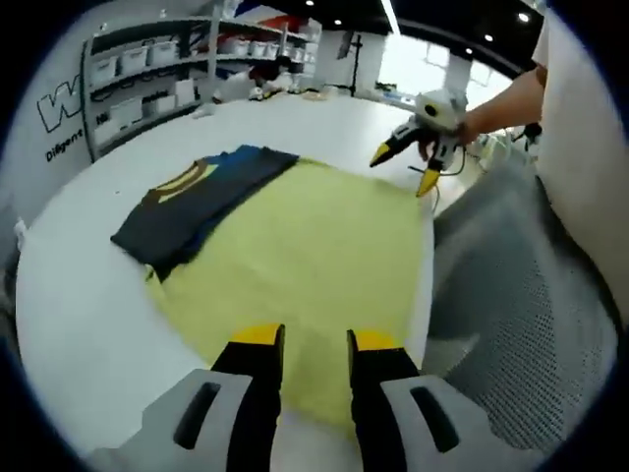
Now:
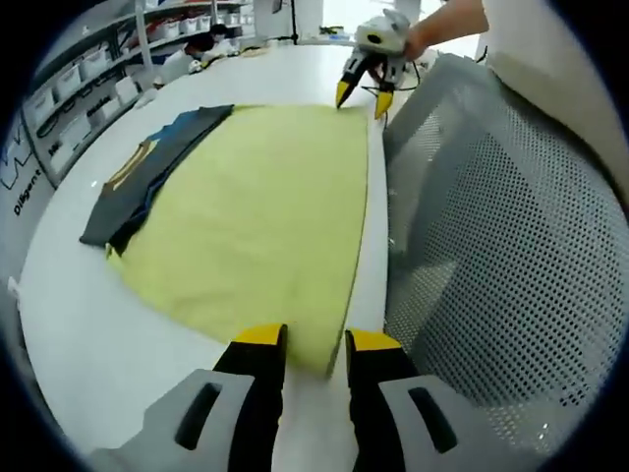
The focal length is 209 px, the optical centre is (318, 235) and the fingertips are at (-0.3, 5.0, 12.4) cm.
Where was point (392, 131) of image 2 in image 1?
[440, 220]
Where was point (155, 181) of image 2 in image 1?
[213, 217]
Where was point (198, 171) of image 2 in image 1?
[256, 220]
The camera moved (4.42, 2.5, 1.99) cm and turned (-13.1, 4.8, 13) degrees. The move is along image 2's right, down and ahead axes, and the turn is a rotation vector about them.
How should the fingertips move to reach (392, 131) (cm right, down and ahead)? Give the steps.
Same point in image 1: (440, 220)
Lens distortion: too large to triangulate
Estimated depth ≈ 26.4 cm
Right of the camera ≈ 10.8 cm
Down from the camera ≈ -15.2 cm
From the fingertips = (right, down, depth) − fingertips = (10.8, -15.2, 26.4) − (-0.3, 5.0, 12.4) = (11.1, -20.2, 14.0) cm
Between the fingers? no
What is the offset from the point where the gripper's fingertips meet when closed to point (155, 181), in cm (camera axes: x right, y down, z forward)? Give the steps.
Same point in image 1: (213, 217)
Lens distortion: too large to triangulate
Estimated depth ≈ 20.6 cm
Right of the camera ≈ -21.4 cm
Down from the camera ≈ -7.1 cm
From the fingertips = (right, down, depth) − fingertips = (-21.4, -7.1, 20.6) − (-0.3, 5.0, 12.4) = (-21.1, -12.1, 8.2) cm
Between the fingers? no
